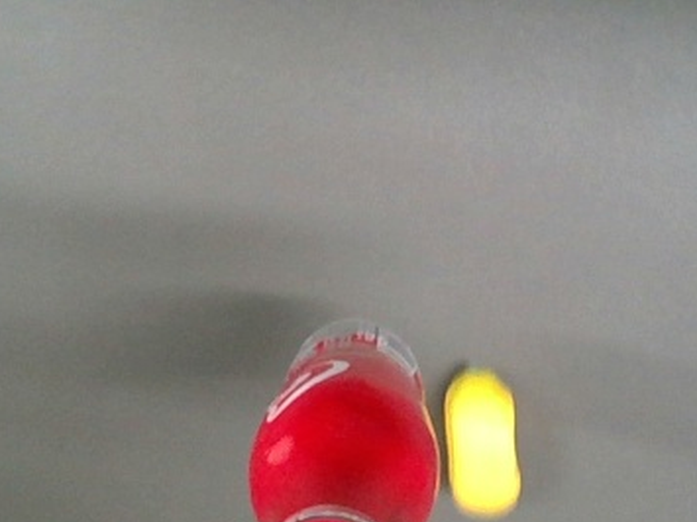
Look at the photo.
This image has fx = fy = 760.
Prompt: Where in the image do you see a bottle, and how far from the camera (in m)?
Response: (342, 452), 0.17 m

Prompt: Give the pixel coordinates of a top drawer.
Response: This photo doesn't show any top drawer.

